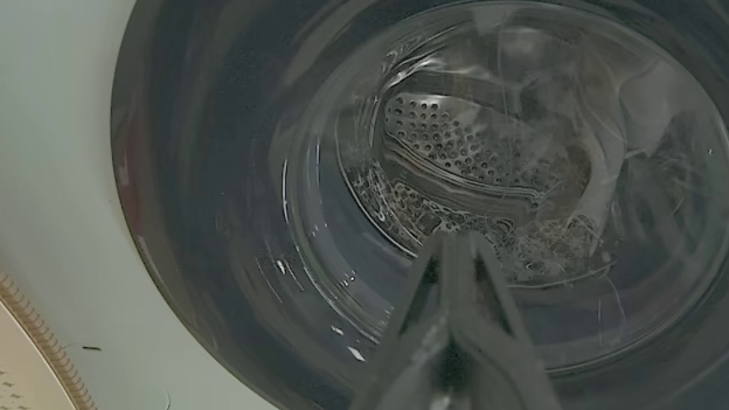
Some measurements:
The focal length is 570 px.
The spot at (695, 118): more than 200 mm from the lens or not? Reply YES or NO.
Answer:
YES
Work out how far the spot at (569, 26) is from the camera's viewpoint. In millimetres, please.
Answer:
It's about 317 mm away.
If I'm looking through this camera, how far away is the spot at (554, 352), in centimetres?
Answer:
It's roughly 45.0 cm from the lens.
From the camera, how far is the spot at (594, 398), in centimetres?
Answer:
Roughly 43.6 cm from the viewpoint.
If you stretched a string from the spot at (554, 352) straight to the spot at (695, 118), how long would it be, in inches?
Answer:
~8.8 in
